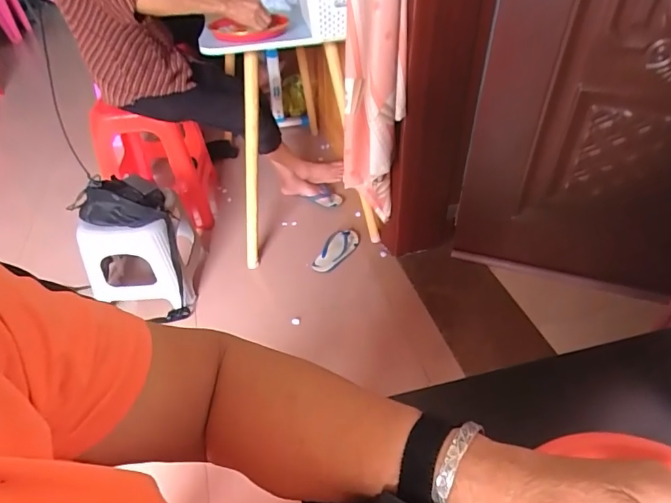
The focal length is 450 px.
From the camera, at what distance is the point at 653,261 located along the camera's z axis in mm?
1344

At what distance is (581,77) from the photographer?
1.07 metres

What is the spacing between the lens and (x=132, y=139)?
1722 mm

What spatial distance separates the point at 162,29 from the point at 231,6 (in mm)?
329

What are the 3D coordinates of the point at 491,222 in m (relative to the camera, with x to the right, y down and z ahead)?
(0.522, -0.098, 1.493)

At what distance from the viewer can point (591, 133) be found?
1.18m

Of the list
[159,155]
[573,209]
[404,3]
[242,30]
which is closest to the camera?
[404,3]

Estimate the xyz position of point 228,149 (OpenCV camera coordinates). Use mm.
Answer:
(-520, -494, 2158)

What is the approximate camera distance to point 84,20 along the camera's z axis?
118.9 centimetres

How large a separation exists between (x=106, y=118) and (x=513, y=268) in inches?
57.36

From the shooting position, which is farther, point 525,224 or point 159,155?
point 159,155

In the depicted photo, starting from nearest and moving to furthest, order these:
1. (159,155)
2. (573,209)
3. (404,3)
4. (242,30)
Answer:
1. (404,3)
2. (242,30)
3. (573,209)
4. (159,155)

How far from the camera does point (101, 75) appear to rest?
4.290 feet

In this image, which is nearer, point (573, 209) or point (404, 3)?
point (404, 3)

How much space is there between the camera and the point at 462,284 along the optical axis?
4.693 feet

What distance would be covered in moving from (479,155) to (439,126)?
210mm

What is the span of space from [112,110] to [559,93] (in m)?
1.32

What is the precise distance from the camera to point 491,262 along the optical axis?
1.56 metres

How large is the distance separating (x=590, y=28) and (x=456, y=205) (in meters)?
0.68

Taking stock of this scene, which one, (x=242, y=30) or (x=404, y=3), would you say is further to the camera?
(x=242, y=30)

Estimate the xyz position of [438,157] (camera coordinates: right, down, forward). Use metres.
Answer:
(0.330, -0.303, 1.432)

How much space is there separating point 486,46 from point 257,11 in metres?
0.60

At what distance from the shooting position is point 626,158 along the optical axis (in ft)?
3.92
